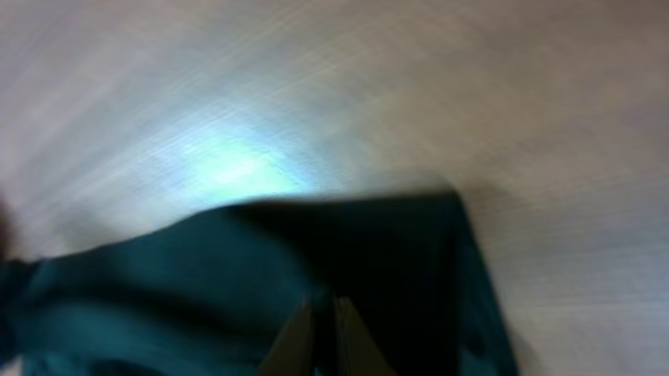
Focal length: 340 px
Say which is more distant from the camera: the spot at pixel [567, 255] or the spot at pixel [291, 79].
The spot at pixel [291, 79] is more distant.
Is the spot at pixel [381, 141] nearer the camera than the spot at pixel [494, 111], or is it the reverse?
It's the spot at pixel [494, 111].
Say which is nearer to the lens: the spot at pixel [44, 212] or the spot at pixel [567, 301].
It looks like the spot at pixel [567, 301] is nearer.
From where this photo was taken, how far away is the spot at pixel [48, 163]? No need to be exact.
The spot at pixel [48, 163] sits about 361 mm away.
